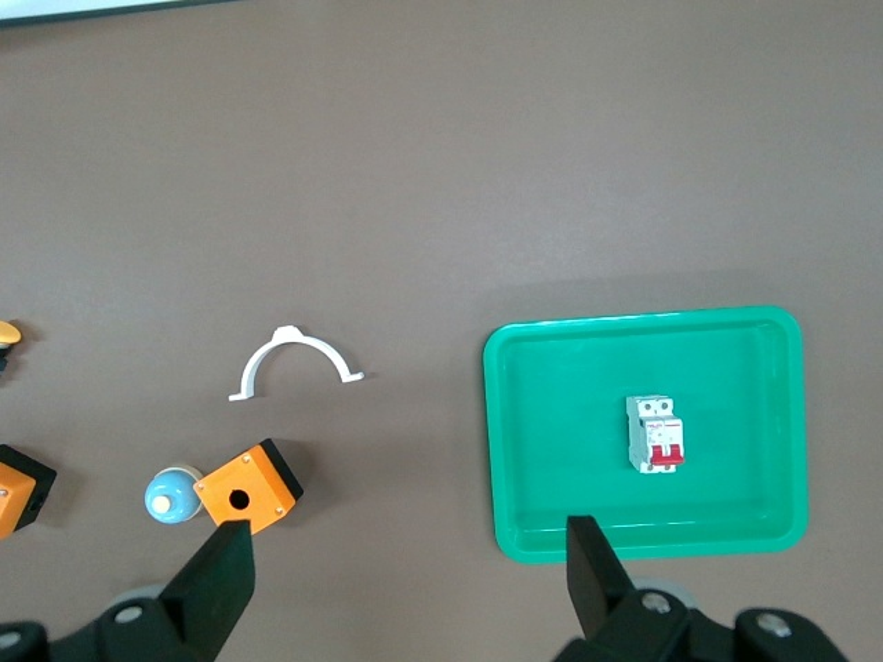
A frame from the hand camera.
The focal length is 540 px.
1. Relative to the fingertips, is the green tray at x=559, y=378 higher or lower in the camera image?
Higher.
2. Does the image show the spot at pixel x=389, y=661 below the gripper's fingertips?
Yes.
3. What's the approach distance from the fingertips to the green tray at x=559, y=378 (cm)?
42.4 centimeters.
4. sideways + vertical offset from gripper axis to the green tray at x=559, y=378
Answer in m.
0.142 meters to the right, 0.040 meters down.
